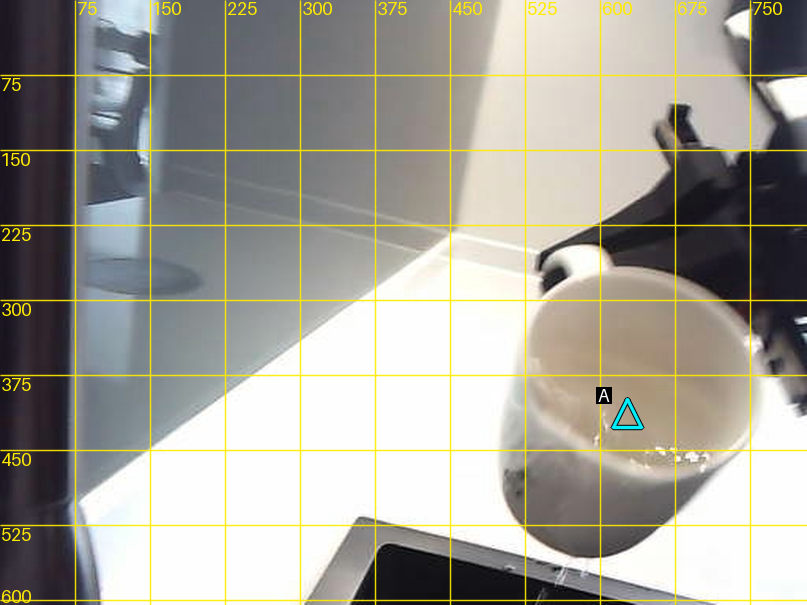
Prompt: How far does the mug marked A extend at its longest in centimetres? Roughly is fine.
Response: The object referred to as the mug marked A is roughly 12 cm long.

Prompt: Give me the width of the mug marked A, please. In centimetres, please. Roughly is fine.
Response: The mug marked A is approximately 8 cm in width.

